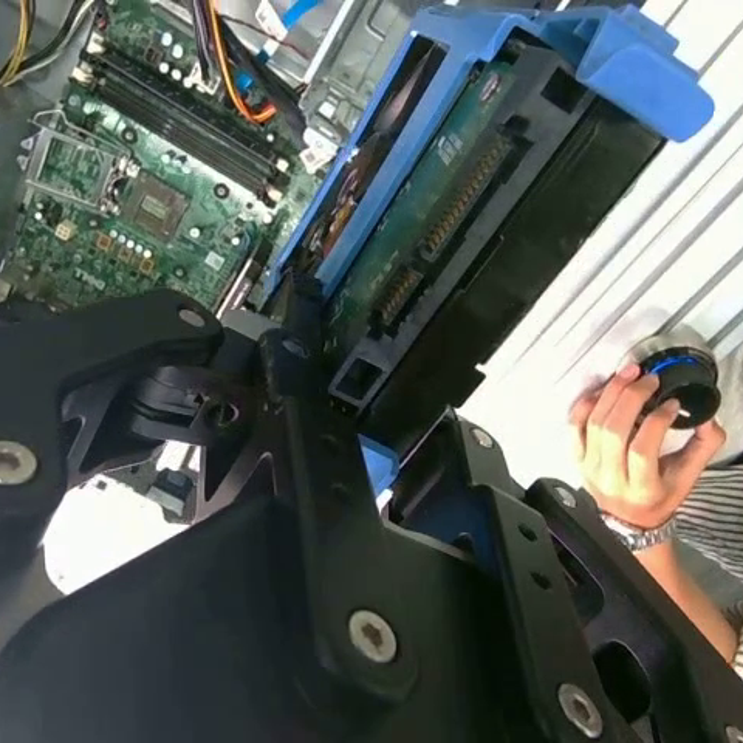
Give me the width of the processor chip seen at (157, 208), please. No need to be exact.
About 4 centimeters, judging by the image.
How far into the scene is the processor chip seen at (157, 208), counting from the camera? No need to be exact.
The camera is 46 centimeters from the processor chip seen at (157, 208).
